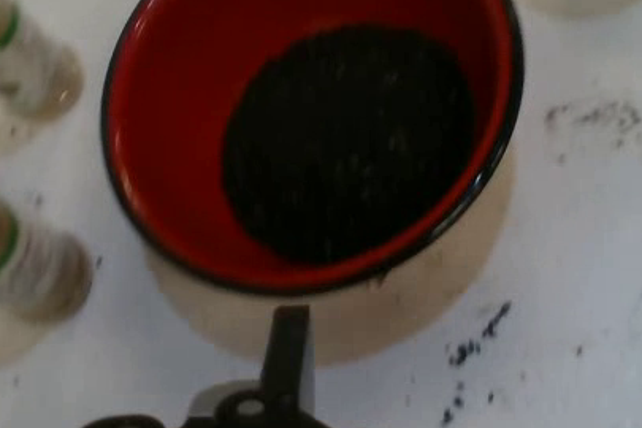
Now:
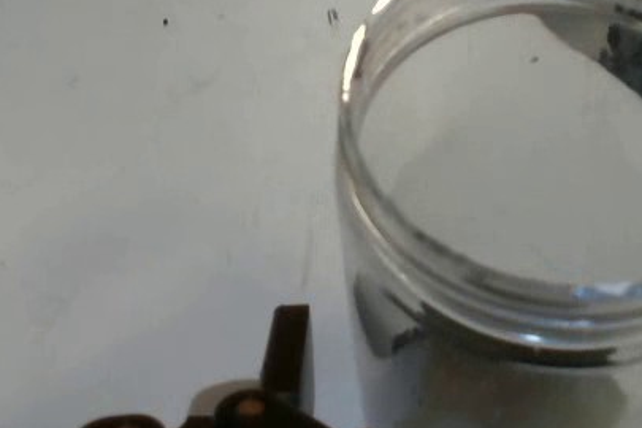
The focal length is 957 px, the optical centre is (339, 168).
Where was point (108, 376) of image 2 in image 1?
out of view
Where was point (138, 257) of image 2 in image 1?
out of view
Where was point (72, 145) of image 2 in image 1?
out of view
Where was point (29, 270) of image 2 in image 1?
out of view
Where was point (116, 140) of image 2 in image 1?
out of view
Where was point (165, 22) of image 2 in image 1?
out of view
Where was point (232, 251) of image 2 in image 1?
out of view
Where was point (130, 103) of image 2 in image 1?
out of view
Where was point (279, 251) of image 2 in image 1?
out of view
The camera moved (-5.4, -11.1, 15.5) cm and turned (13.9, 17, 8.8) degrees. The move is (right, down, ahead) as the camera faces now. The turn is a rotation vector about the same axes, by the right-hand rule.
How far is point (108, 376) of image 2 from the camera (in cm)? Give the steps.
In image 1: out of view, so can't triangulate
Depth by eye ≈ 31.1 cm
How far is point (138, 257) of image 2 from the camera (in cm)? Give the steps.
In image 1: out of view, so can't triangulate
Depth by eye ≈ 33.4 cm
